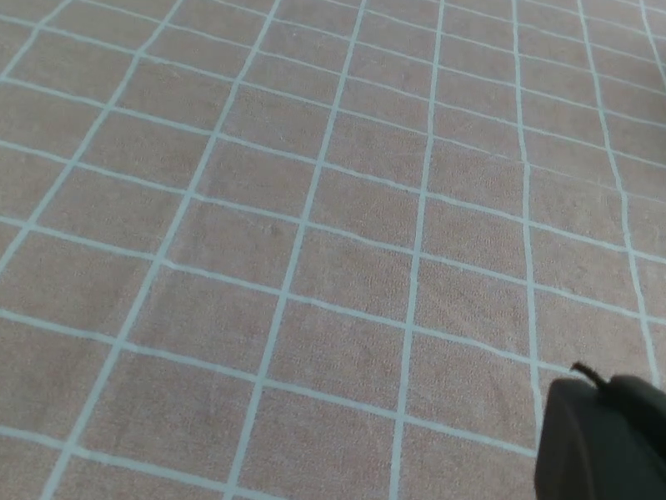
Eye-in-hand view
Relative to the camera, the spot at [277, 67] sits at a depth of 14.5 in.
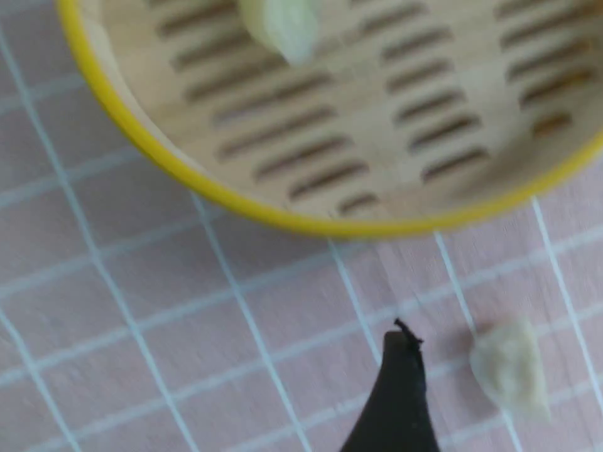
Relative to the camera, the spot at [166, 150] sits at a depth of 7.6 in.
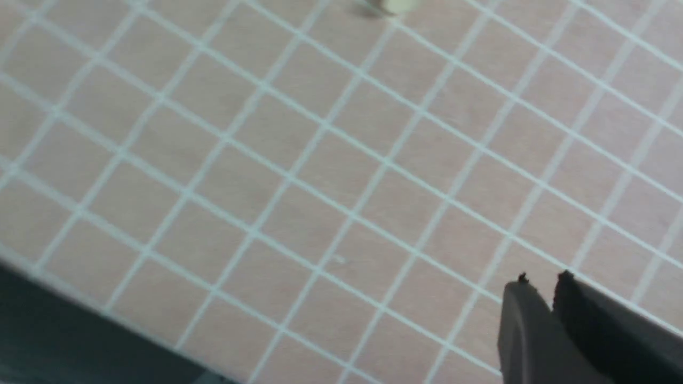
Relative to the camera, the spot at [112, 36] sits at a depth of 12.0 in.
